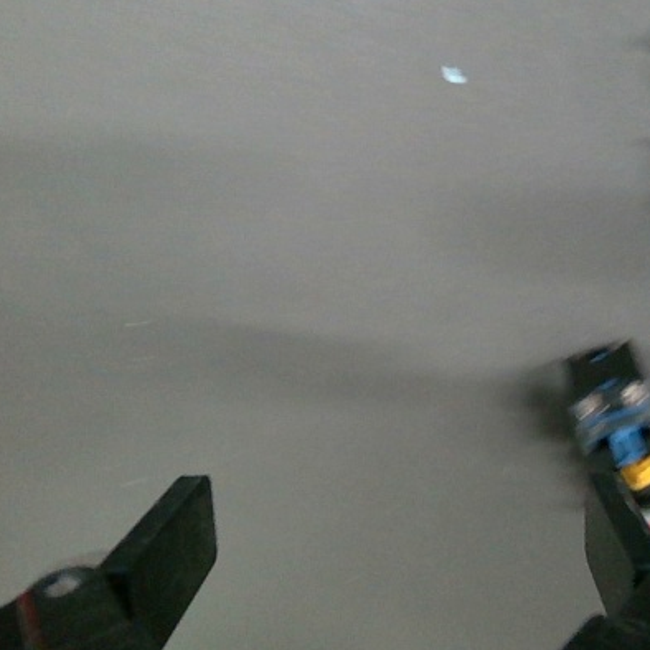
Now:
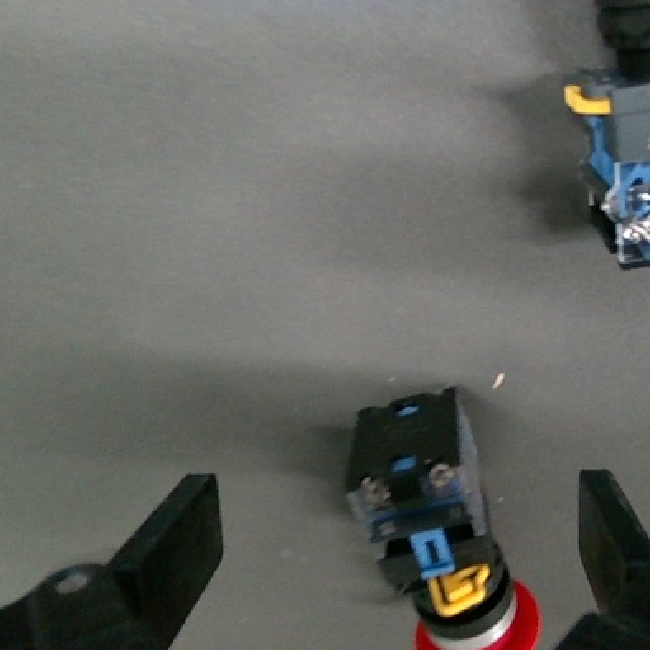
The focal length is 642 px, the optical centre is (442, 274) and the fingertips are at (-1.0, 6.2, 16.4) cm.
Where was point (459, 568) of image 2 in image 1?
[643, 458]
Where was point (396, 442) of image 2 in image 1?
[599, 373]
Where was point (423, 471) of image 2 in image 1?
[619, 388]
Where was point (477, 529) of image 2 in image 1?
out of view
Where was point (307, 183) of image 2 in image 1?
[525, 210]
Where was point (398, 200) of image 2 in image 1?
[586, 217]
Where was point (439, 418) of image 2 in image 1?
[620, 360]
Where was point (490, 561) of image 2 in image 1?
out of view
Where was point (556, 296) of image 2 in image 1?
out of view
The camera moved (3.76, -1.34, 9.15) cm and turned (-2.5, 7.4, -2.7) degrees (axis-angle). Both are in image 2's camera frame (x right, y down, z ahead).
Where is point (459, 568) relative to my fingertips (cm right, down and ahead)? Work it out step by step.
Same point in image 1: (643, 458)
Lens distortion: small
Without the rotation = (643, 458) rotated by (2.5, -7.4, 2.7) degrees = (546, 430)
Parallax in y = 430 - 568 = -138 px
Pixels from centre = 430 - 274 = 156 px
Depth = (focal length * move down - pixels from centre * move ahead) / parallax = (642 * (-1.34) - 156 * 9.15) / (-138) = (-860.28 - 1427.4) / (-138) = -2287.68 / (-138) = 16.6 cm
Right of the camera = (x - centre x) * depth / focal length = (459 - 442) * 16.6 / 642 = 0.4 cm
Down from the camera = (y - centre y) * depth / focal length = (568 - 274) * 16.6 / 642 = 7.6 cm
Offset = (right, down, depth) - fingertips = (0.4, 7.6, 16.6) - (-1.0, 6.2, 16.4) = (1.4, 1.4, 0.2) cm
Is that point where the fingertips would close? maybe
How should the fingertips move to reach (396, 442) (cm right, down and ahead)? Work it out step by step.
Same point in image 1: (599, 373)
Lens distortion: small
Without the rotation = (599, 373) rotated by (2.5, -7.4, 2.7) degrees = (509, 348)
Parallax in x = 509 - 396 = 113 px
Pixels from centre = 509 - 442 = 67 px
Depth = (focal length * move right - pixels from centre * move ahead) / parallax = (642 * 3.76 - 67 * 9.15) / 113 = (2413.92 - 613.05) / 113 = 1800.87 / 113 = 15.9 cm
Right of the camera = (x - centre x) * depth / focal length = (396 - 442) * 15.9 / 642 = -1.1 cm
Down from the camera = (y - centre y) * depth / focal length = (442 - 274) * 15.9 / 642 = 4.2 cm
Offset = (right, down, depth) - fingertips = (-1.1, 4.2, 15.9) - (-1.0, 6.2, 16.4) = (-0.1, -2.0, -0.5) cm
Is that point where the fingertips would close? no
